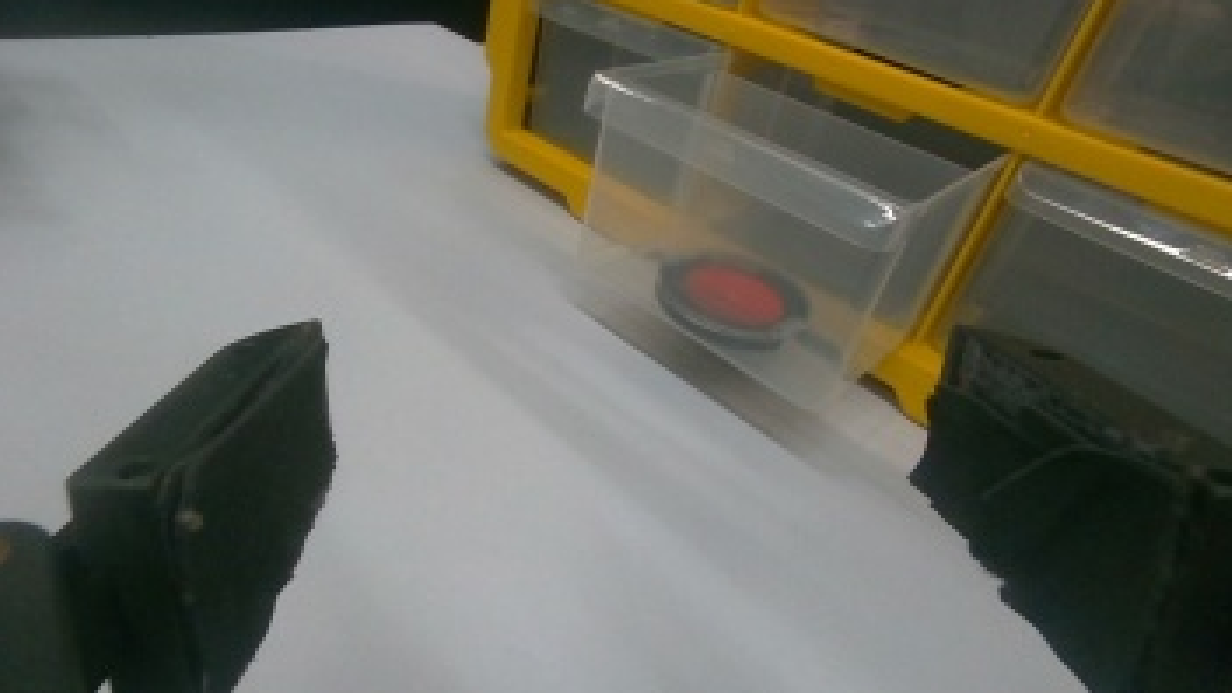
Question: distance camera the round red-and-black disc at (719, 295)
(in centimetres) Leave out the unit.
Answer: 26.6

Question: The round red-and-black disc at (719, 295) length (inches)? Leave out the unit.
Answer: 2.2

